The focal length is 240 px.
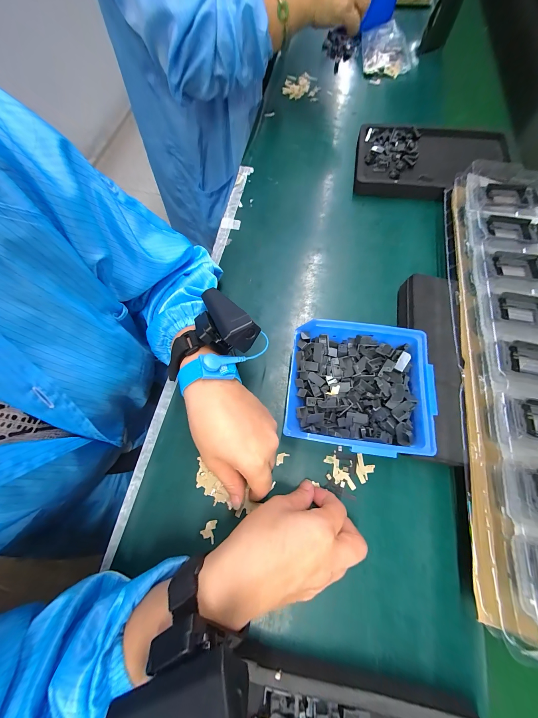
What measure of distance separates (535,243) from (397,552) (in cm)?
38.6

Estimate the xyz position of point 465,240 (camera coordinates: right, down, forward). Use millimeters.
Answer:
(244, -147, 299)

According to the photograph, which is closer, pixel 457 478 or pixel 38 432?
pixel 38 432

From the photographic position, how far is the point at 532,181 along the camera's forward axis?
1.084 ft

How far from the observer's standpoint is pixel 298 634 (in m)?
0.22

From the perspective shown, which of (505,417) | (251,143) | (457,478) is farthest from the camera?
(251,143)

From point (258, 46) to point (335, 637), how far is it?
0.73 metres

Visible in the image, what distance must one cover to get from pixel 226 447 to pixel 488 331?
11.31 inches

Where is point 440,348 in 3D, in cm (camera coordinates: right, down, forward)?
(19.9, -1.3, 27.9)

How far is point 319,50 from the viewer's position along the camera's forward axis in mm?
545

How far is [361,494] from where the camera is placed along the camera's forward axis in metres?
0.25

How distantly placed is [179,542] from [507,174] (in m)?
0.61

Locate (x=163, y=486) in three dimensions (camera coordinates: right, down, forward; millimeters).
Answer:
(-117, 141, 266)

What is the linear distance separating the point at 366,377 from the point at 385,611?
21.5cm

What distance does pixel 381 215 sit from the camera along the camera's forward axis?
378mm

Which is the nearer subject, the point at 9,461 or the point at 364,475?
the point at 9,461

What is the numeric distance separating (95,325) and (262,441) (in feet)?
0.60

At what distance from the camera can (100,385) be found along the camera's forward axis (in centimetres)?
23.0

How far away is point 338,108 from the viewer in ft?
1.60

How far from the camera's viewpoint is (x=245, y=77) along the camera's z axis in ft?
1.25

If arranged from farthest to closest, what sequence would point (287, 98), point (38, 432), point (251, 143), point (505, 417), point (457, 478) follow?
1. point (287, 98)
2. point (251, 143)
3. point (457, 478)
4. point (505, 417)
5. point (38, 432)

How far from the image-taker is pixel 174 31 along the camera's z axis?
31.5 cm
